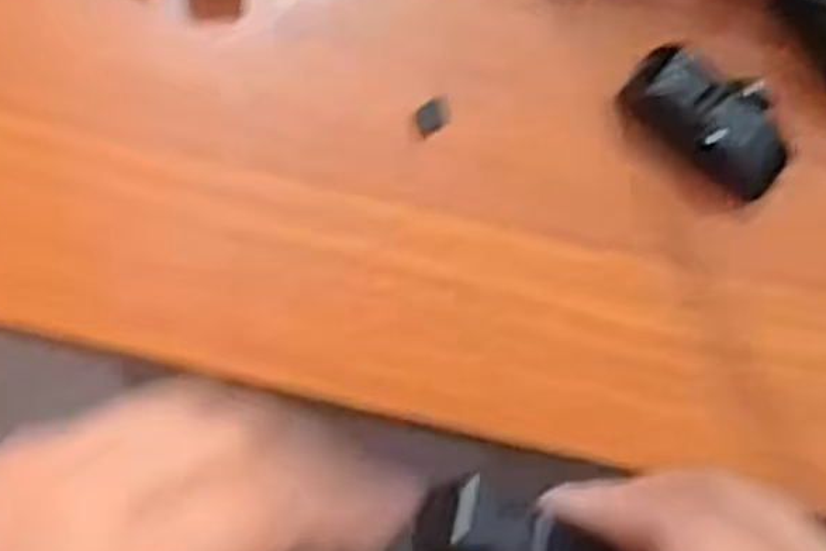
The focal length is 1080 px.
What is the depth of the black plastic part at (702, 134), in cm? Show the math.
Edge pixels: (640, 61), (784, 172)
Actual span ≈ 4.6 cm
Apparent span = sqrt((784 - 640)^2 + (172 - 61)^2) = 182 px
Depth = focal length * actual span / apparent span = 1080 * 4.6 / 182 = 27.3 cm
